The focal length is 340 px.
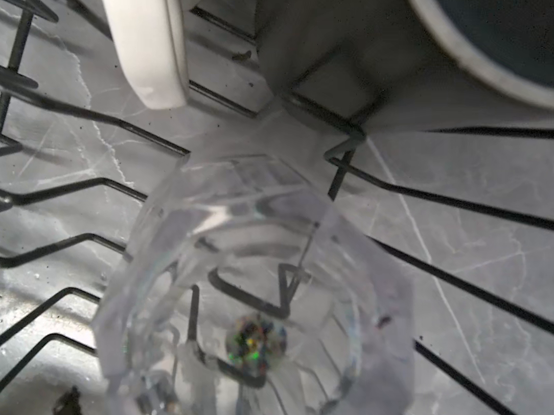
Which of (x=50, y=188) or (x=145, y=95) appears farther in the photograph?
(x=50, y=188)

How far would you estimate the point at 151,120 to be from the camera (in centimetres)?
16.5

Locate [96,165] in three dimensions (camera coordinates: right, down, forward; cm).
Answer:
(-9.1, -2.0, 16.3)

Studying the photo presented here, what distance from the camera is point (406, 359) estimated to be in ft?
0.23

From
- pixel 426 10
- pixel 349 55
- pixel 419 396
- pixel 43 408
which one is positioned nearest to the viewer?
pixel 426 10

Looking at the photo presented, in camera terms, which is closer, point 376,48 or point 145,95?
point 376,48

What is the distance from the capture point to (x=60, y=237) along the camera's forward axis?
16.5 centimetres

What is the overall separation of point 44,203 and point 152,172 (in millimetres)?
58

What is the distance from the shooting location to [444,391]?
21.4 centimetres

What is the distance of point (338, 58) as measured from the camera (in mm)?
88

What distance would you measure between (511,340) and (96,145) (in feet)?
0.82

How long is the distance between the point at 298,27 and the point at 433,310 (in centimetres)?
16.7

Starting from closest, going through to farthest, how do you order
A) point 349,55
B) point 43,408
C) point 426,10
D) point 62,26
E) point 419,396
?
point 426,10, point 349,55, point 62,26, point 43,408, point 419,396

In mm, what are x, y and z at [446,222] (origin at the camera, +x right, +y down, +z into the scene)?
(88, 8, 199)

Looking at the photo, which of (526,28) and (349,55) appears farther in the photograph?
(349,55)

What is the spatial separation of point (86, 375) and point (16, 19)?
0.18 m

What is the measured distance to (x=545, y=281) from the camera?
0.699 ft

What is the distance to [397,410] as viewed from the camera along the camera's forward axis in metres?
0.07

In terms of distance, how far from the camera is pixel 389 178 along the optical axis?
19.0 centimetres

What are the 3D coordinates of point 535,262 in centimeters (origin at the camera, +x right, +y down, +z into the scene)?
(13.8, 2.9, 21.1)

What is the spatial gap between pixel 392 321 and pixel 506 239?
16.8cm

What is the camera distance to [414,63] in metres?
0.07

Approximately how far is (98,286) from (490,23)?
0.18 meters
